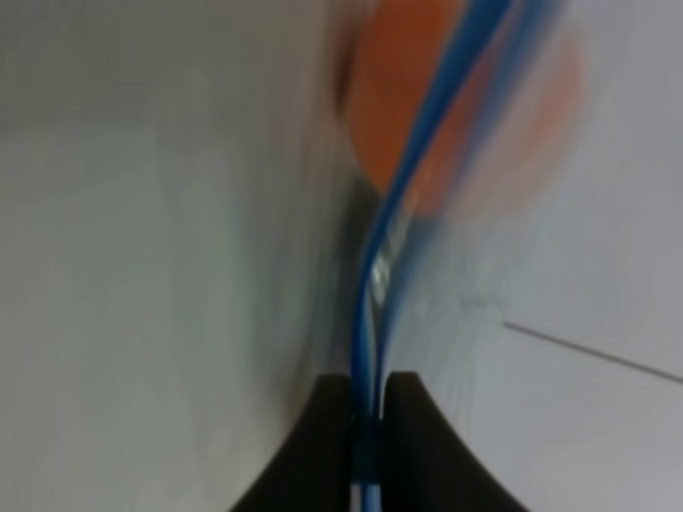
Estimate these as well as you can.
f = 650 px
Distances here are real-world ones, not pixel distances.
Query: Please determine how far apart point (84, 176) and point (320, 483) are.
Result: 7.7 centimeters
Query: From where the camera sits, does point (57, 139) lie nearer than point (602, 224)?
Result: Yes
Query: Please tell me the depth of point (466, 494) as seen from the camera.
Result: 8.1 centimeters
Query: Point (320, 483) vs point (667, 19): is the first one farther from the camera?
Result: No
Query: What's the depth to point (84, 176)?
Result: 12.4 centimeters
